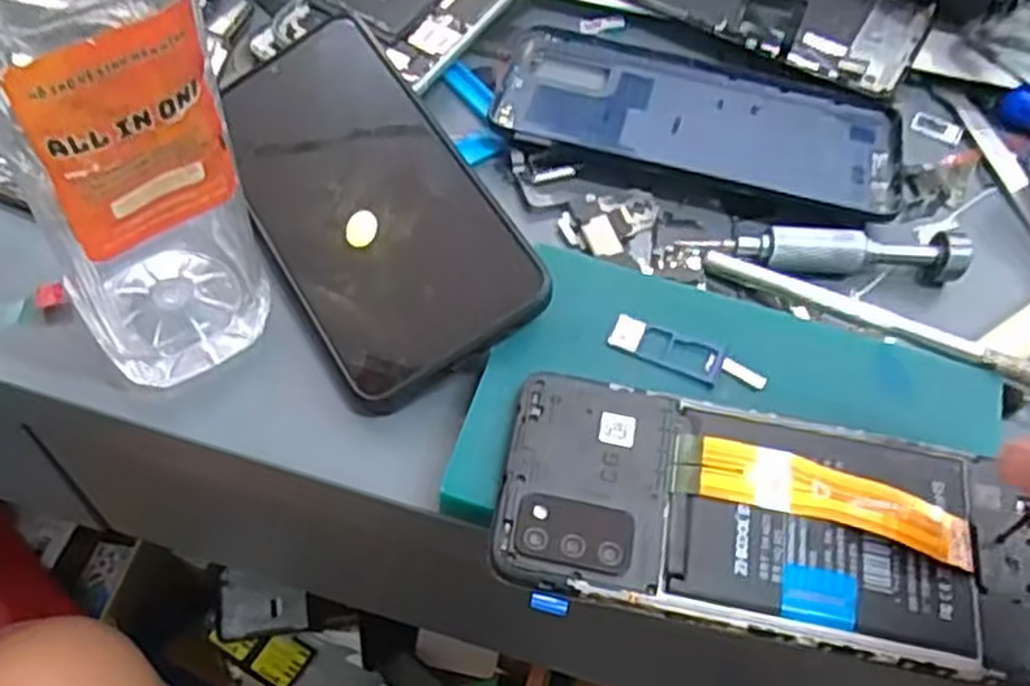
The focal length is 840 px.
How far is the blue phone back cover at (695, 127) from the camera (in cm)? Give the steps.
Edges: (500, 85), (901, 181)
Physical size across the view ≈ 17.2 cm
Size in the image = √((901 - 500)² + (181 - 85)²) = 412 px
Distance from the camera = focal length × physical size / size in the image = 840 × 17.2 / 412 = 35.1 cm
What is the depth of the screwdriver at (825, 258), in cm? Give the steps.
Edges: (677, 247), (972, 251)
Physical size across the view ≈ 11.0 cm
Size in the image = √((972 - 677)² + (251 - 247)²) = 295 px
Distance from the camera = focal length × physical size / size in the image = 840 × 11.0 / 295 = 31.3 cm
